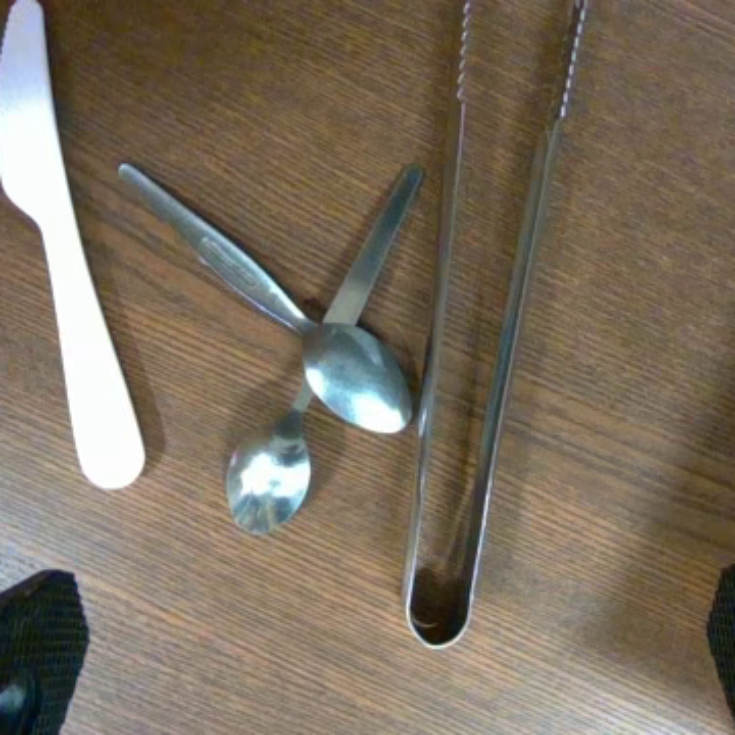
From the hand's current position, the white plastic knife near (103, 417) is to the left.
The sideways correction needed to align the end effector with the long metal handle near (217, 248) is 0.06 m to the left.
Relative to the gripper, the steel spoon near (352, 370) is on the left.
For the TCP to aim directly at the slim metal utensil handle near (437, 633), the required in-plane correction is 0.01 m to the right and 0.11 m down.
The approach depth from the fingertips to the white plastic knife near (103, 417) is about 0.12 m.
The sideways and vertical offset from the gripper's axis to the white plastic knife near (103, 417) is 0.10 m to the left and 0.04 m down.
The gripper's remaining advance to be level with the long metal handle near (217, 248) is 0.15 m.
